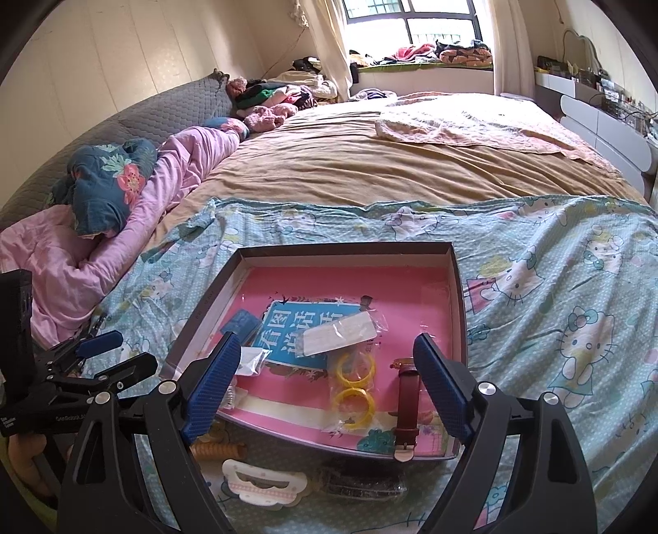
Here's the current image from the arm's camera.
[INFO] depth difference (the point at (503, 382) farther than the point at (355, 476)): 3 centimeters
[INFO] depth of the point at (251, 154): 97 centimeters
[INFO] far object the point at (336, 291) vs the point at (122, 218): The point at (122, 218)
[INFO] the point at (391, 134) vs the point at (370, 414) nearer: The point at (370, 414)
